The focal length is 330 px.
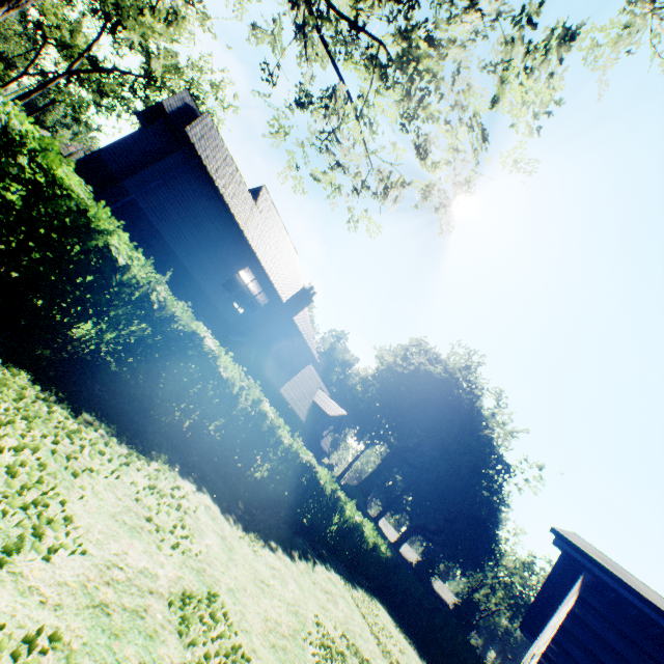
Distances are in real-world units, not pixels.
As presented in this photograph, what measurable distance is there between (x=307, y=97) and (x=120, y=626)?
1110 cm

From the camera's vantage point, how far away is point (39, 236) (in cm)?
583

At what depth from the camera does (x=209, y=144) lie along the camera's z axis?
1616cm

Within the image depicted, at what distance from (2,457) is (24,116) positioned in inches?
253

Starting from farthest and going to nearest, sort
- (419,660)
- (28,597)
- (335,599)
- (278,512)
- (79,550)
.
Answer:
(419,660) → (278,512) → (335,599) → (79,550) → (28,597)

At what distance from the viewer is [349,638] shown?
960 centimetres

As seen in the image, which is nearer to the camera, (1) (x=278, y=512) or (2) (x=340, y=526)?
(1) (x=278, y=512)

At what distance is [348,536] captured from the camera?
17.1 metres

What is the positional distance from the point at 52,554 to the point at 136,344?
4.86 metres

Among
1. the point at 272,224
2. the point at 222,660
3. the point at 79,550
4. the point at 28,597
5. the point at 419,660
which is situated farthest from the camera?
the point at 272,224

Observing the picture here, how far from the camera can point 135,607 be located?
3.54 metres

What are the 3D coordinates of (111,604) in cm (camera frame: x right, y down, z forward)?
(-220, 272, 332)

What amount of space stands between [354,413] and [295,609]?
52299 mm

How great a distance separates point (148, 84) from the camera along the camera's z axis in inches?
1208

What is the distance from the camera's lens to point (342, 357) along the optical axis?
7550 cm

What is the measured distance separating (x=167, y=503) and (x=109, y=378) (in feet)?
10.7

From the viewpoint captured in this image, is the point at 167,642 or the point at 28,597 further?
the point at 167,642

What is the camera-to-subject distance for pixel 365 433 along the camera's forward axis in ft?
190

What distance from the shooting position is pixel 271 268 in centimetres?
2014

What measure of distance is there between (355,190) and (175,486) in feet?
26.8

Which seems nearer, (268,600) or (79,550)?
(79,550)

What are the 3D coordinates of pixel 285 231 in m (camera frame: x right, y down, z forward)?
(-3.45, -7.48, 24.80)

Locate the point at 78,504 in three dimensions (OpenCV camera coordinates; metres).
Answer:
(-3.02, 2.05, 3.95)
